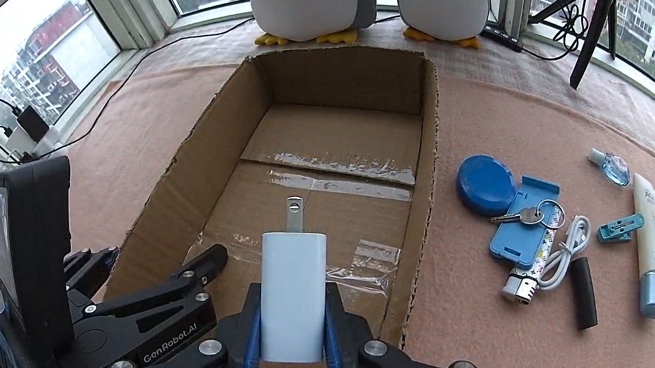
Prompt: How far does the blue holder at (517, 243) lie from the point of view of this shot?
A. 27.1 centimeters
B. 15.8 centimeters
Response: B. 15.8 centimeters

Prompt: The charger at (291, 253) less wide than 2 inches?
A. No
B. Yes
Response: B. Yes

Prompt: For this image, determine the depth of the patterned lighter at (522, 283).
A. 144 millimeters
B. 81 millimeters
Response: A. 144 millimeters

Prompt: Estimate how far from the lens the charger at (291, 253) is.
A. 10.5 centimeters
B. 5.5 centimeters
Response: A. 10.5 centimeters

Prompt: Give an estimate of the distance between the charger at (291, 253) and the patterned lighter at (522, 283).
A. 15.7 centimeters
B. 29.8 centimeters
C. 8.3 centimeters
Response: A. 15.7 centimeters

